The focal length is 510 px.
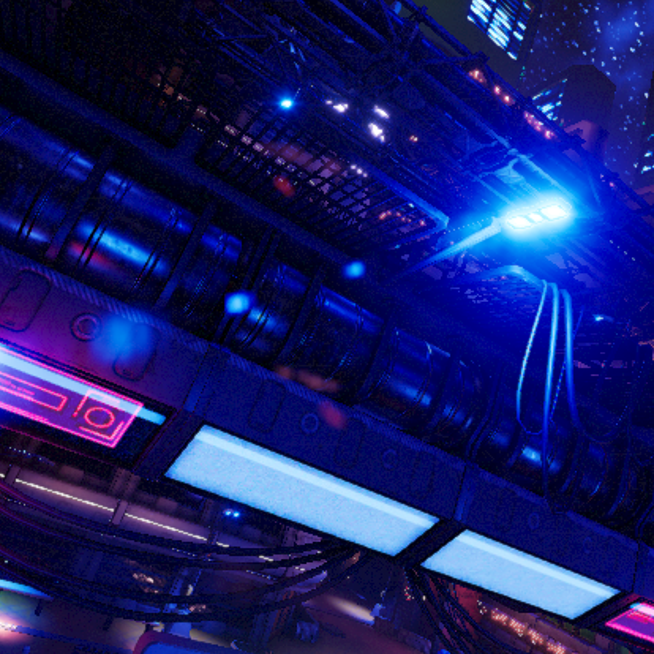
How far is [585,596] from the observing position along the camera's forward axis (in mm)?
11069

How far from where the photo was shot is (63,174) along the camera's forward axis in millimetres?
6347

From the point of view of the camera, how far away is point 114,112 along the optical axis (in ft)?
20.7

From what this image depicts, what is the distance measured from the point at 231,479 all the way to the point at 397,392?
3.06 metres

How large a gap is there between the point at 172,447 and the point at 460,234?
502 centimetres

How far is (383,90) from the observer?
55.9 ft

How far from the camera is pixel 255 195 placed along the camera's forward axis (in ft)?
23.7

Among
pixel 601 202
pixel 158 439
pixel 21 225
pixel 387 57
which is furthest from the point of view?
pixel 601 202

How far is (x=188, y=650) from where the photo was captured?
17.6 ft

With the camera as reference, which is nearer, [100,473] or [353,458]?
[353,458]

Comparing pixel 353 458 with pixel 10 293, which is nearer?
pixel 10 293

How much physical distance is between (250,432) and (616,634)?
34.5 feet

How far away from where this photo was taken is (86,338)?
247 inches

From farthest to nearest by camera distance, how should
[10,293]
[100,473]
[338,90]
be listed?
[100,473] → [338,90] → [10,293]

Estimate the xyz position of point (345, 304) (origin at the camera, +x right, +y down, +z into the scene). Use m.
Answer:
(0.29, -0.42, 8.53)

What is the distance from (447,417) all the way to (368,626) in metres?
38.9

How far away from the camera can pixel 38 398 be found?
6.54 meters

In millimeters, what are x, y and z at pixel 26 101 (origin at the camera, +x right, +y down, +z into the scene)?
(-4152, -3112, 6549)

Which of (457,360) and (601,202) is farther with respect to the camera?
(601,202)

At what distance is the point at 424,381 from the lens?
898 centimetres

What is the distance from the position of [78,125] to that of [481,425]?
8.10m

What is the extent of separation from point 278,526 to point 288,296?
24.9 metres

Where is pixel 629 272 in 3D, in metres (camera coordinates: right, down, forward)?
(12.79, -2.41, 21.91)
